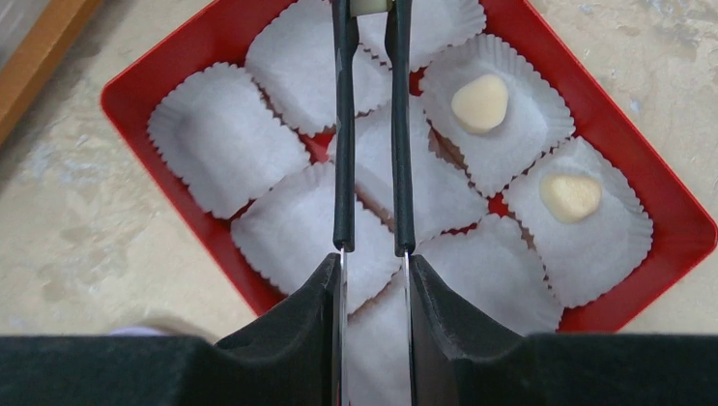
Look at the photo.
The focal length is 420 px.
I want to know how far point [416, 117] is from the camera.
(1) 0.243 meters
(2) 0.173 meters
1
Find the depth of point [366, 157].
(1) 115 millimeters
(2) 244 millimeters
2
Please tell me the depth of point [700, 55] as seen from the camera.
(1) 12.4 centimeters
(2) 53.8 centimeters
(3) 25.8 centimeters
3
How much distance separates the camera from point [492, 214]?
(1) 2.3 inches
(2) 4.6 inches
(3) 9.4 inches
3
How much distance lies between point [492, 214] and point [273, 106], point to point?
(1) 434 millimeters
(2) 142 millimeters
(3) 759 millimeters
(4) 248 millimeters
2
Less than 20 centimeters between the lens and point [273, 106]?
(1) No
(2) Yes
1
